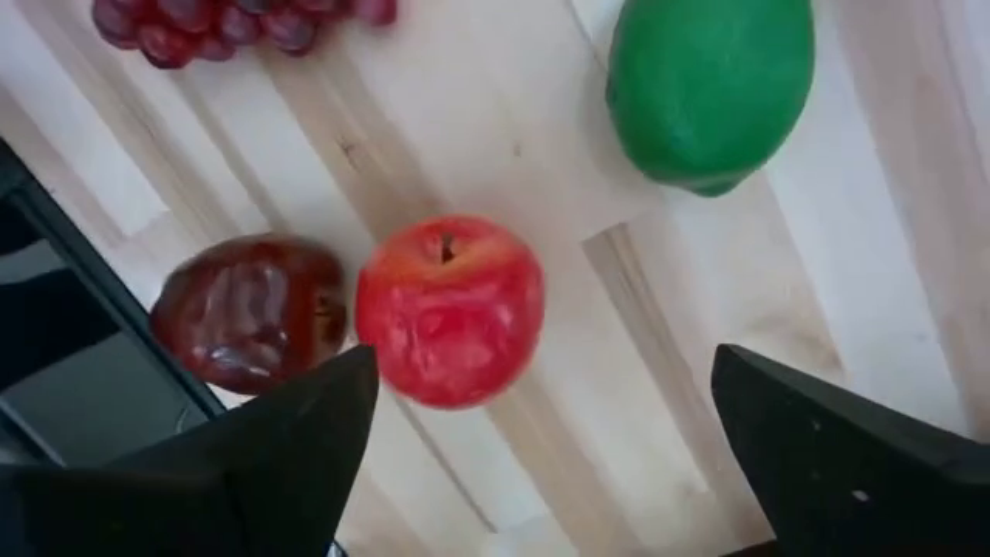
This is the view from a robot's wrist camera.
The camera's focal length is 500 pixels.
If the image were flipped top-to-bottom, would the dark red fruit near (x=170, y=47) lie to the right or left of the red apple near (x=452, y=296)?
Left.
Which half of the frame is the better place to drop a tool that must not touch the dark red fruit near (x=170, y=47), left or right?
Right.
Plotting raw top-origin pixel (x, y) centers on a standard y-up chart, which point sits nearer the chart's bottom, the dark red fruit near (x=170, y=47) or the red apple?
The dark red fruit.
